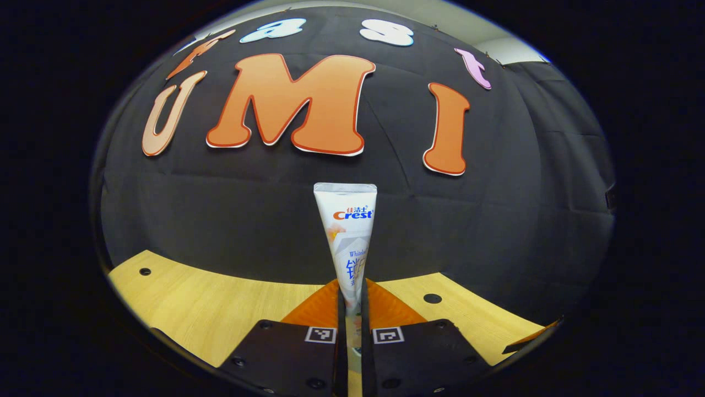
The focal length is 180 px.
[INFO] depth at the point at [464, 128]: 44.1 centimetres
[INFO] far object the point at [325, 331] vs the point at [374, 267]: the point at [374, 267]
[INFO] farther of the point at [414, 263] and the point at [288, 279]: the point at [414, 263]
